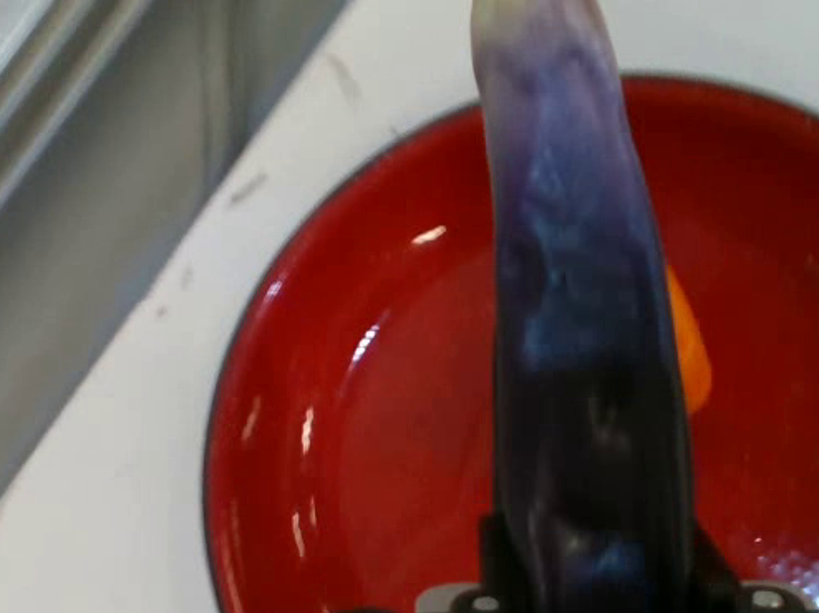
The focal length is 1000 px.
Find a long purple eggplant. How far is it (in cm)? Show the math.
Location: (592, 439)
Opposite edges: (496, 367), (675, 358)
Apparent size = √((675 - 496)² + (367 - 358)²) = 179 px
Actual size ≈ 2.9 cm
Distance = focal length × actual size / apparent size = 1000 × 2.9 / 179 = 16.2 cm
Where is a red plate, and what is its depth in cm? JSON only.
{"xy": [348, 454], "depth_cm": 35.6}
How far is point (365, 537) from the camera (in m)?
0.349
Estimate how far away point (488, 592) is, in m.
0.141
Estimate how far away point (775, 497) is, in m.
0.318
